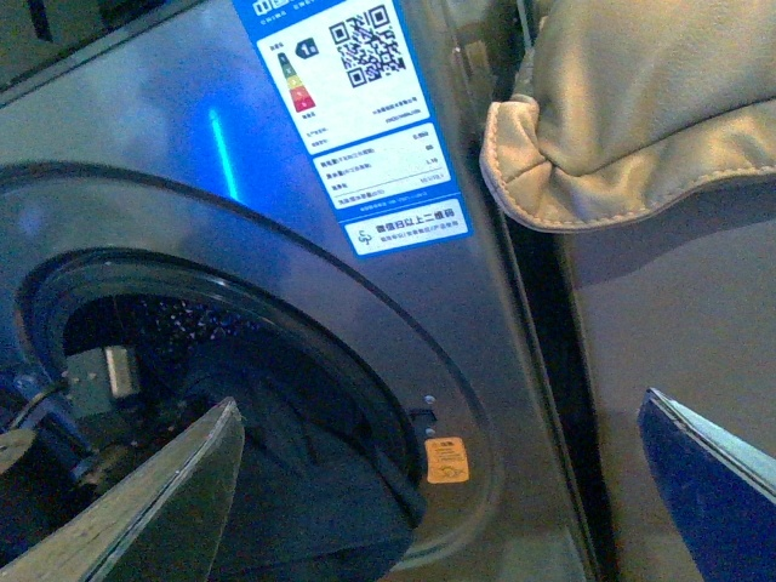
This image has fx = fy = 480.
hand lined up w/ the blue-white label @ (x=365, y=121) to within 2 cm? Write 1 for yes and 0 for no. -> 0
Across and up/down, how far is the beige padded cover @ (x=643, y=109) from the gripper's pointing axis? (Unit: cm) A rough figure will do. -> 10 cm right / 4 cm up.
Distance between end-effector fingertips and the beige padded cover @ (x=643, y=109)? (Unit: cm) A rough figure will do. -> Approximately 17 cm.
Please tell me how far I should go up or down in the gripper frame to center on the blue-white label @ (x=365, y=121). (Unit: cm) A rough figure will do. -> 3 cm up.
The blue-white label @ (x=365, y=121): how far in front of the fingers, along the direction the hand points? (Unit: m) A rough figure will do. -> Approximately 0.15 m.
